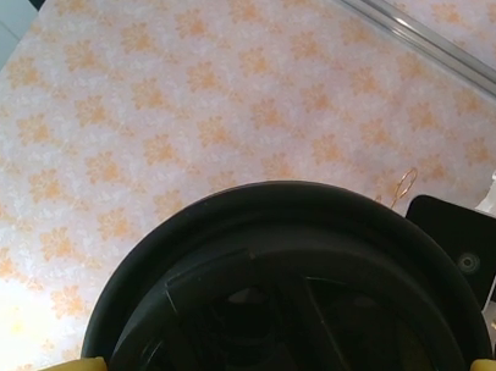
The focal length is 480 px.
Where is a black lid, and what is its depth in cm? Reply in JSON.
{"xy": [288, 336], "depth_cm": 9.1}
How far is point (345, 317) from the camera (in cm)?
9.2
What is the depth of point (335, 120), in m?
0.834
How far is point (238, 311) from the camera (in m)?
0.089
